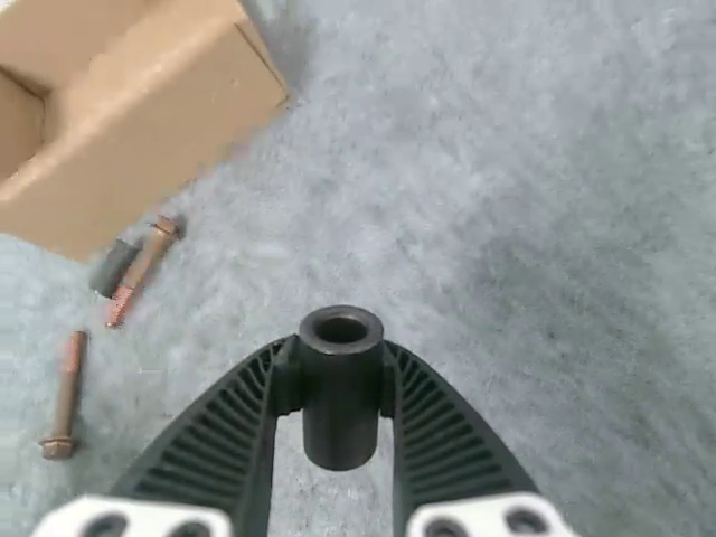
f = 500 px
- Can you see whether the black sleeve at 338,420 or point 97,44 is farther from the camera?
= point 97,44
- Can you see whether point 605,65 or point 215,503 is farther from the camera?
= point 605,65
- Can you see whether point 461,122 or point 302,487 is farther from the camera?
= point 461,122
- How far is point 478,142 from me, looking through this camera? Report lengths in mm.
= 263
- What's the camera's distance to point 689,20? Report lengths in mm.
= 244
